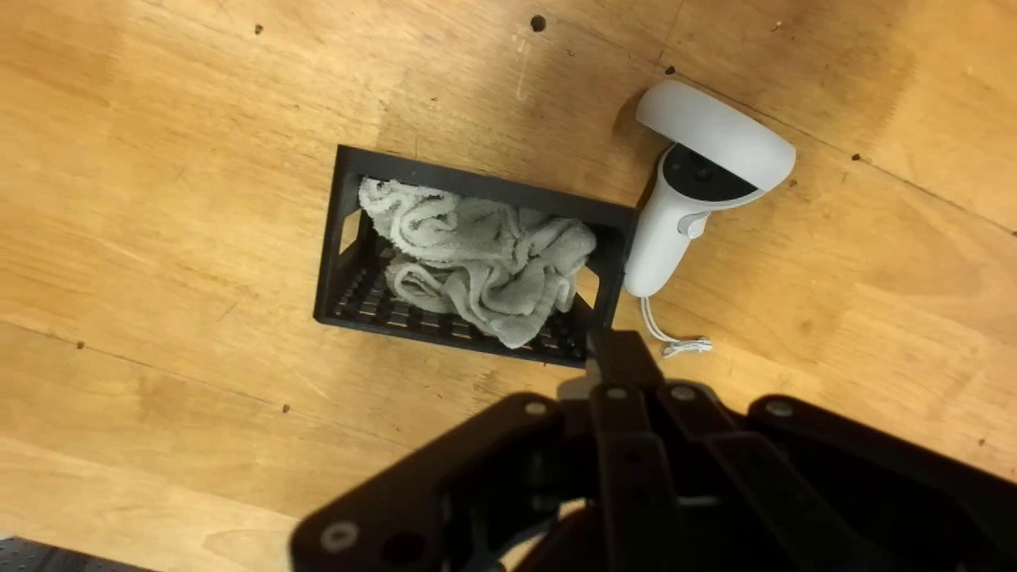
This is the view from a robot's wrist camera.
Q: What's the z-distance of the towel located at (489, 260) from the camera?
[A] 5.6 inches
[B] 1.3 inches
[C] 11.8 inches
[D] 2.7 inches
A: C
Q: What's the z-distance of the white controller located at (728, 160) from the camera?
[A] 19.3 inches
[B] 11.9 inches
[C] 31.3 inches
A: B
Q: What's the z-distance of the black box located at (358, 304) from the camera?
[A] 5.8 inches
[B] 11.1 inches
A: B
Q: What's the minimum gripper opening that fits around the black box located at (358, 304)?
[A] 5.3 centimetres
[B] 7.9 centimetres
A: B
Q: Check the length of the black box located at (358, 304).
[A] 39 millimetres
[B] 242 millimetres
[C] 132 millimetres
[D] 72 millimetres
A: C
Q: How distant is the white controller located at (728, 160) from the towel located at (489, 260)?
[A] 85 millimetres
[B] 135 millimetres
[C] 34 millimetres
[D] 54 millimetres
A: B
